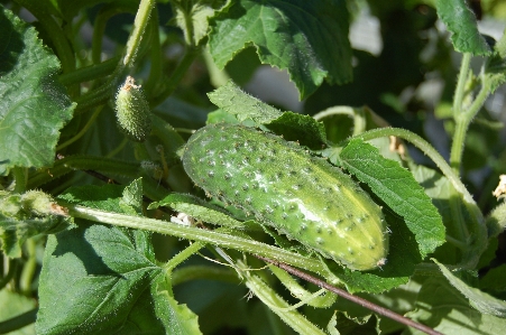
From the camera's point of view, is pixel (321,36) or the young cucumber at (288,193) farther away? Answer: Pixel (321,36)
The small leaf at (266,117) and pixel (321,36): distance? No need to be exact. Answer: 4 inches
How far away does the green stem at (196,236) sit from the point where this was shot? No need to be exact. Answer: 16 inches
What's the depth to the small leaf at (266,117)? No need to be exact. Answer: 16 inches
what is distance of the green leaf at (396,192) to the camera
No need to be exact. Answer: 16 inches
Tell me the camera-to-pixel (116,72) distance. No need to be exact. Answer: 18 inches
